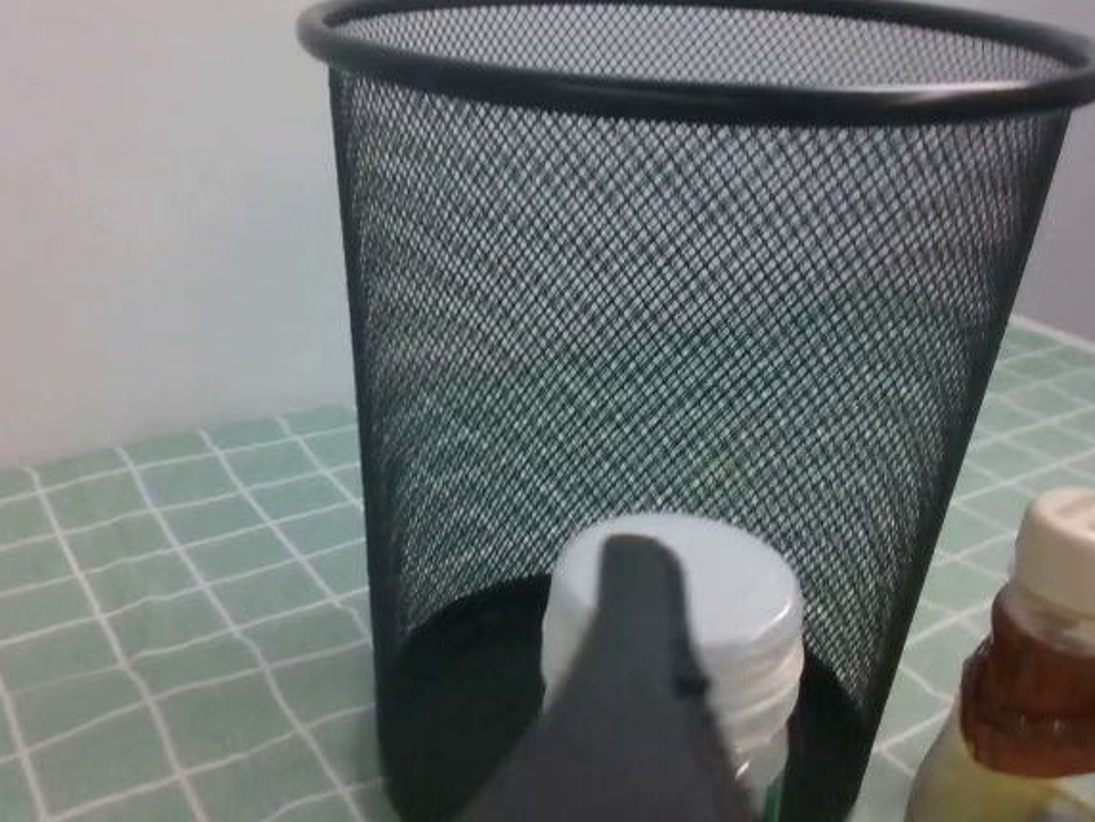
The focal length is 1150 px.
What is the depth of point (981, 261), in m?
0.290
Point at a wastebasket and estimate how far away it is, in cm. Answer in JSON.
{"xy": [686, 246], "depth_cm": 27.6}
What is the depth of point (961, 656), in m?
0.484
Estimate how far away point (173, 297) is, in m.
0.626
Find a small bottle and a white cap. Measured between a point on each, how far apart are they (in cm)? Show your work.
Small bottle: at (1027, 746), depth ≈ 28.3 cm
White cap: at (1069, 529), depth ≈ 27.0 cm
Gap across the image ≈ 5.4 cm
Depth gap = 28.3 - 27.0 = 1.3 cm
Distance = sqrt(gap across the image^2 + depth gap^2) = sqrt(5.4^2 + 1.3^2) = 5.6 cm
